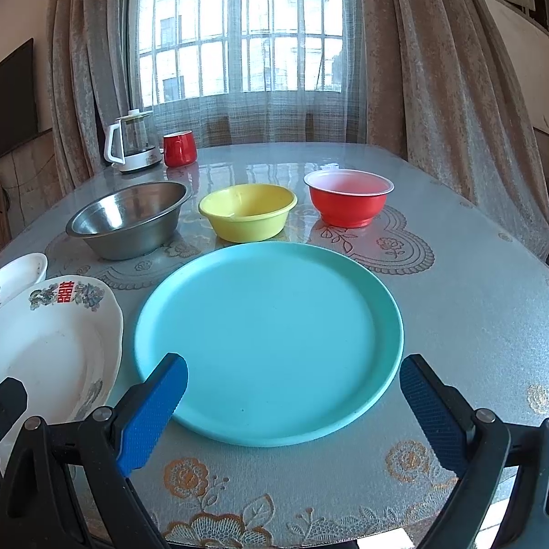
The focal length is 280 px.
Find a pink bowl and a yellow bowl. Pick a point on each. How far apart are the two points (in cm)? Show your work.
Pink bowl: pixel (348, 198), depth: about 30.6 cm
Yellow bowl: pixel (244, 221), depth: about 28.0 cm
Gap across the image: about 11.7 cm
Depth gap = 30.6 - 28.0 = 2.6 cm
Total distance = sqrt(gap across the image^2 + depth gap^2) = sqrt(11.7^2 + 2.6^2) = 12.0 cm
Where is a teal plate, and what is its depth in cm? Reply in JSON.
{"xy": [287, 336], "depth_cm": 20.5}
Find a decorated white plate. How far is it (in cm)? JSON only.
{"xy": [57, 338], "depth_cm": 17.7}
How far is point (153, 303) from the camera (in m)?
0.216
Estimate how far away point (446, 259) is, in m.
0.295
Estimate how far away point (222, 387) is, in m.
0.167
